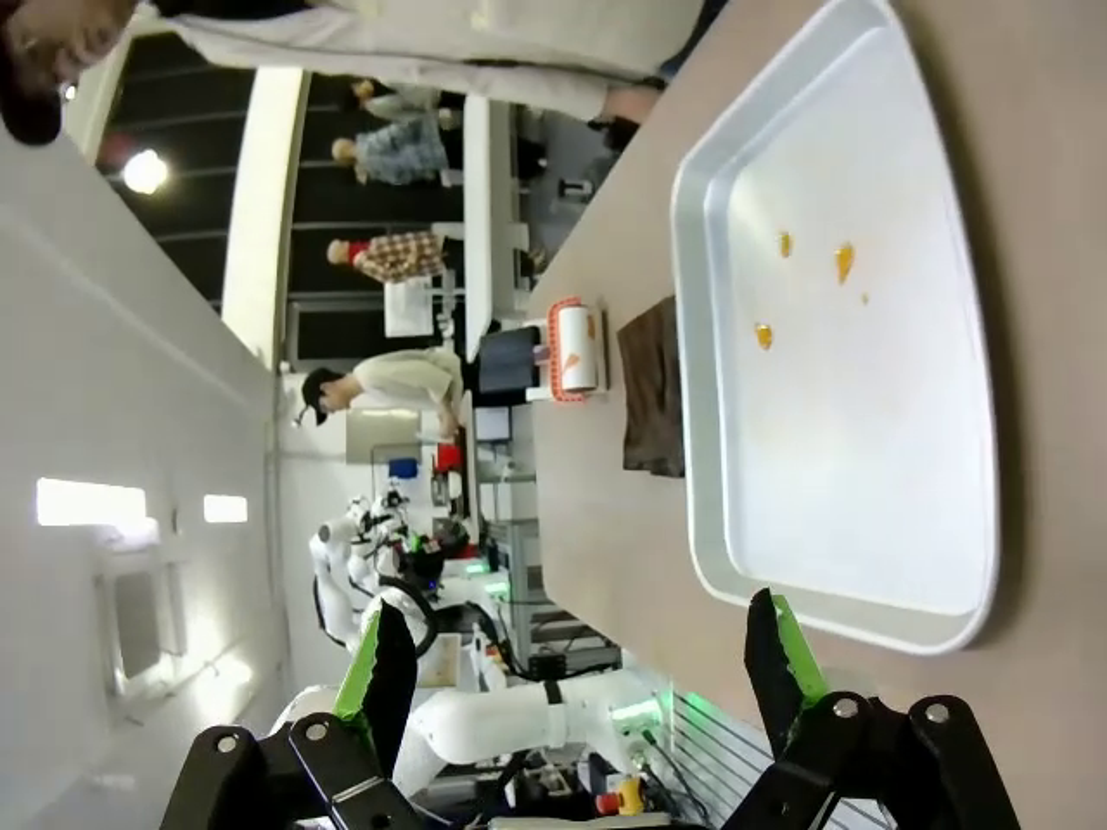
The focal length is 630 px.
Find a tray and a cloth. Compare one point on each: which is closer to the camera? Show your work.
Tray: at (839, 440), depth ≈ 35.7 cm
Cloth: at (651, 441), depth ≈ 61.6 cm
Compare the depths: 35.7 < 61.6
Answer: tray
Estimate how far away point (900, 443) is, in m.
0.304
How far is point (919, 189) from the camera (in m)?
0.275
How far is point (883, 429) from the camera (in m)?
0.318
